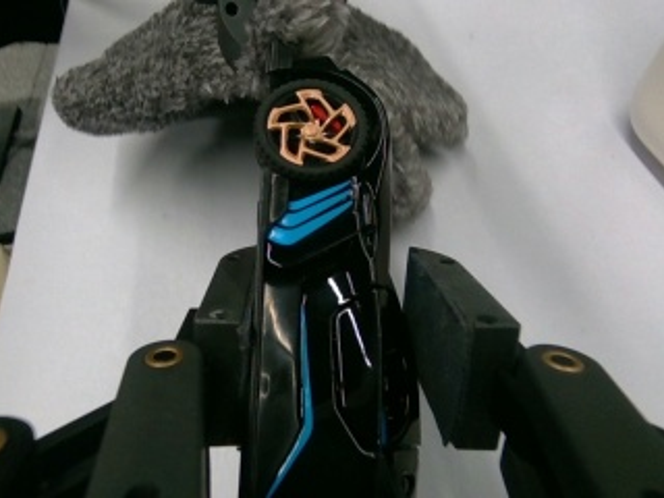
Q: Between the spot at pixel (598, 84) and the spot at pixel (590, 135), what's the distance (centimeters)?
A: 4.6 centimeters
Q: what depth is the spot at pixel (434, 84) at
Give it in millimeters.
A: 214 millimeters
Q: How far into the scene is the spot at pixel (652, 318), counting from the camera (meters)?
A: 0.180 meters
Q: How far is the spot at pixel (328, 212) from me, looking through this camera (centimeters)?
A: 8.3 centimeters
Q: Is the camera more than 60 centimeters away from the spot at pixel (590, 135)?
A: No
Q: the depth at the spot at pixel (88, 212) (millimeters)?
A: 197 millimeters
